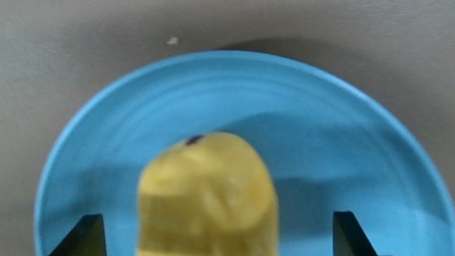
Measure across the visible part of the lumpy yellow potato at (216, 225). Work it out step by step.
Physical size: about 5.7 cm
Edges: (138, 225), (279, 225)
Size in the image = 279 - 138 = 141 px
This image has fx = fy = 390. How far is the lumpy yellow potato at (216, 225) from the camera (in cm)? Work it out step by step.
Distance = focal length * physical size / size in the image = 390 * 5.7 / 141 = 15.8 cm
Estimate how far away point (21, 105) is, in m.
0.20
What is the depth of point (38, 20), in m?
0.19
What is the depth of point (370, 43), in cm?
17.1
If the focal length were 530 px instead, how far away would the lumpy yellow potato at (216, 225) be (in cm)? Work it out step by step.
Distance = focal length * physical size / size in the image = 530 * 5.7 / 141 = 21.4 cm
